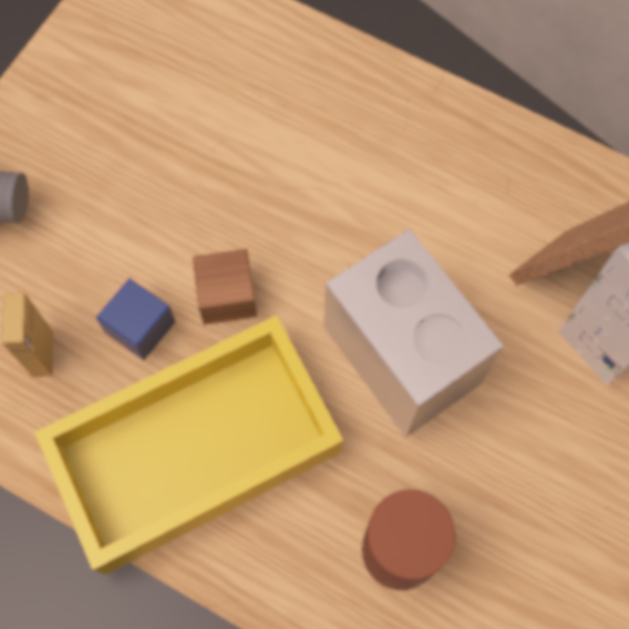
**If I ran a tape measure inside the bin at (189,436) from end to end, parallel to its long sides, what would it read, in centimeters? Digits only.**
12.8

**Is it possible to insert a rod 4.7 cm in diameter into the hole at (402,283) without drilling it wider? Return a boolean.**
false

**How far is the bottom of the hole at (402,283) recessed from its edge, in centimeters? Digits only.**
1.5

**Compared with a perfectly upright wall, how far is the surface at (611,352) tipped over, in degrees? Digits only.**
0

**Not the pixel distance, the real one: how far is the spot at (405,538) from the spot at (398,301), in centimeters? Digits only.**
12.5

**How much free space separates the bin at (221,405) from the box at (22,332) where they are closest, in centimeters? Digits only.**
3.6

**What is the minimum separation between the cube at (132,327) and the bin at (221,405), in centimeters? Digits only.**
2.0

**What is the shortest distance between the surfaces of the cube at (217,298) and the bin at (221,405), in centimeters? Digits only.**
1.4

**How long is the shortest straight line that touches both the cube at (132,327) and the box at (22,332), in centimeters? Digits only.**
2.9

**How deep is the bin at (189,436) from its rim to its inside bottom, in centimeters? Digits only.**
2.5

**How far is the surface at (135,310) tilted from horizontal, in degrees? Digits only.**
0

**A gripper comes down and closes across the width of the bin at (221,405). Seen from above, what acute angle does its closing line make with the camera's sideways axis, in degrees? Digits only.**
62

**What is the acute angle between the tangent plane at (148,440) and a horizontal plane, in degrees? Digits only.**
0

